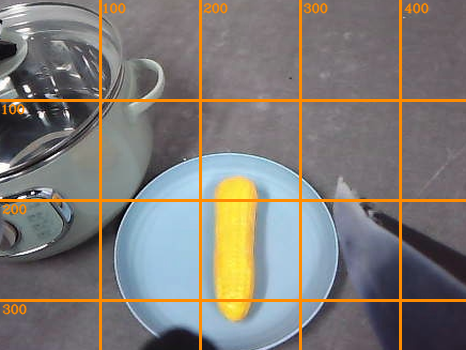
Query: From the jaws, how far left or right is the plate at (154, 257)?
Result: My estimate is 1.6 centimetres left.
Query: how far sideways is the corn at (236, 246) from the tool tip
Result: My estimate is 5.6 centimetres right.
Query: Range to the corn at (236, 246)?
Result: Roughly 41.1 centimetres.
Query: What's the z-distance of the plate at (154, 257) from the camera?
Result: The depth is 45.4 centimetres.
